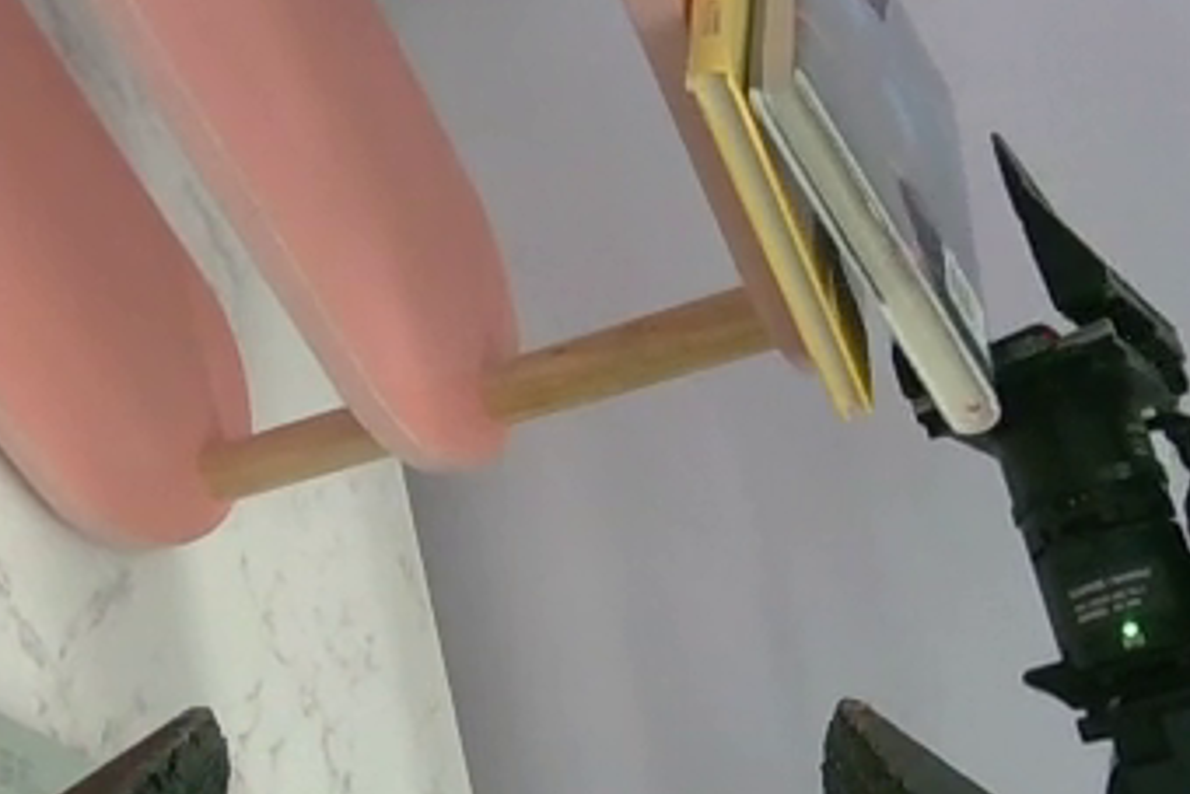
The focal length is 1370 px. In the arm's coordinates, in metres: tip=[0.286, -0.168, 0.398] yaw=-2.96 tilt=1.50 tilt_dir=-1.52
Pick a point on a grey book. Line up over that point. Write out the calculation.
Grey book: at (848, 96)
Where the gripper would land: left of the picture
Gap right in the picture ≈ 0.192 m
Gap up in the picture ≈ 0.288 m
Picture right, in the arm's axes = (cos(yaw), sin(yaw)) = (cos(-2.96), sin(-2.96)) = (-0.984, -0.181)
Picture up, in the arm's axes = (-sin(yaw), cos(yaw)) = (0.181, -0.984)
Move = gap right · picture right + gap up · picture up = 0.192 · (-0.984, -0.181) + 0.288 · (0.181, -0.984) = (-0.137, -0.318) m
Goal = tip + move = (0.286, -0.168) + (-0.137, -0.318) = (0.149, -0.486) m
Distance to move = √((-0.137)² + (-0.318)²) = 0.346 m
Lined up before moving (within 0.02 m)? 0.346 ≥ 0.02, so no
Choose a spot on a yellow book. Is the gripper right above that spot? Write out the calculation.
Yellow book: at (834, 334)
Where the gripper would land: left of the picture
Gap right in the picture ≈ 0.242 m
Gap up in the picture ≈ 0.237 m
Picture right, in the arm's axes = (cos(yaw), sin(yaw)) = (cos(-2.96), sin(-2.96)) = (-0.984, -0.181)
Picture up, in the arm's axes = (-sin(yaw), cos(yaw)) = (0.181, -0.984)
Move = gap right · picture right + gap up · picture up = 0.242 · (-0.984, -0.181) + 0.237 · (0.181, -0.984) = (-0.195, -0.277) m
Goal = tip + move = (0.286, -0.168) + (-0.195, -0.277) = (0.091, -0.445) m
Distance to move = √((-0.195)² + (-0.277)²) = 0.339 m
Lined up (within 0.02 m)? 0.339 ≥ 0.02, so no
